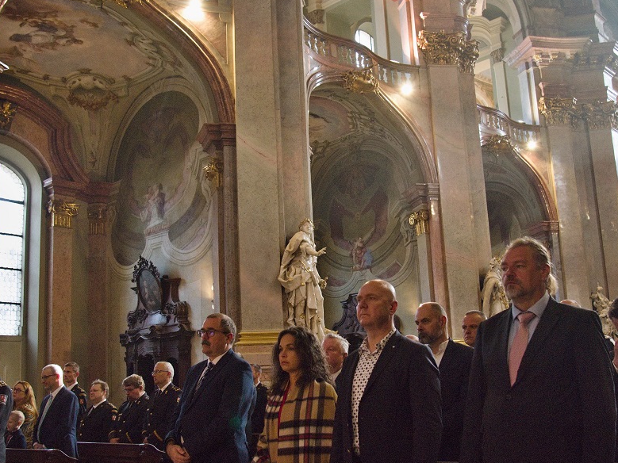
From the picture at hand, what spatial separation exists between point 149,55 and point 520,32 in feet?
32.7

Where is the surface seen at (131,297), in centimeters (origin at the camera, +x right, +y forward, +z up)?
(-337, 1491, -127)

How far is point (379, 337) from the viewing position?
3.44 m

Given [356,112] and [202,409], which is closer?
[202,409]

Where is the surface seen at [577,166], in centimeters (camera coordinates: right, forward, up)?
(623, 1787, 149)

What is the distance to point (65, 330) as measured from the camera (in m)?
14.1

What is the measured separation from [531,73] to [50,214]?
11442 millimetres

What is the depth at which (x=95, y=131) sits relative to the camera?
15.1m

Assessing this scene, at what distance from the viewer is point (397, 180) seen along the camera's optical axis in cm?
1574

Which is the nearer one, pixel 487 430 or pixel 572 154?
pixel 487 430

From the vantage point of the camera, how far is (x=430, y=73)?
49.9ft

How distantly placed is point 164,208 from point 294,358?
11.1 metres

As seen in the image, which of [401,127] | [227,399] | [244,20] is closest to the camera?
[227,399]

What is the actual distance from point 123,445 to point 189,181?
25.1ft

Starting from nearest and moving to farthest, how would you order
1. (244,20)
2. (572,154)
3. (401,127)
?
(244,20)
(401,127)
(572,154)

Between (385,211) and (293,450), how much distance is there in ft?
42.6

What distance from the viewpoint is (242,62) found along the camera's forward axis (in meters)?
12.0

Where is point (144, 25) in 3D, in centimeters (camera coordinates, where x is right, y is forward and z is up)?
(-248, 1206, 312)

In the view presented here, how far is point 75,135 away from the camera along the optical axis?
15.0 m

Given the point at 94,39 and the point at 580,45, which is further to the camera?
the point at 580,45

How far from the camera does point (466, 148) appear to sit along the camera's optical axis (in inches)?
586

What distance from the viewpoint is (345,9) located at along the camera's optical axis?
69.2 feet

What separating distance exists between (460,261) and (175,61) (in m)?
6.06
